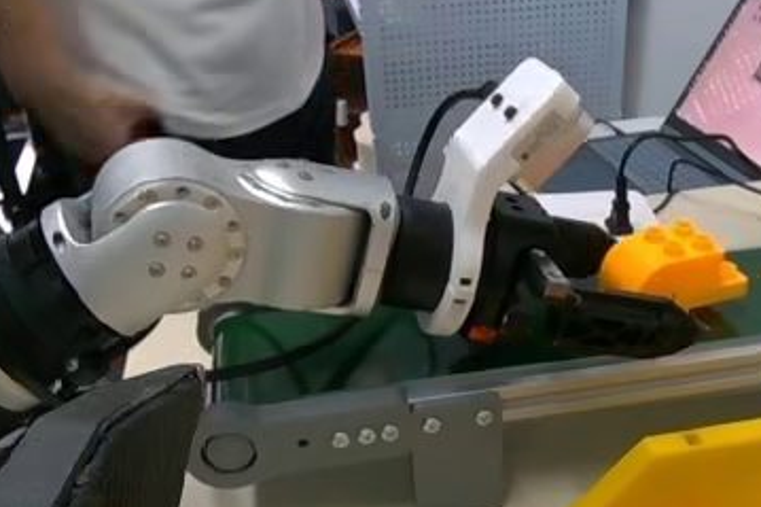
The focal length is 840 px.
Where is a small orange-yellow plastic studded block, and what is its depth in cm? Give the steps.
Location: (668, 259)
Endpoints: (613, 246), (747, 280)
Apparent span = sqrt((747 - 613)^2 + (280 - 246)^2) = 138 px
True span ≈ 6.2 cm
Depth = focal length * true span / apparent span = 840 * 6.2 / 138 = 37.7 cm
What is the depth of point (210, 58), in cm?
86.0
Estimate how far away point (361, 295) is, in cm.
34.3
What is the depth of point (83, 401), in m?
0.083
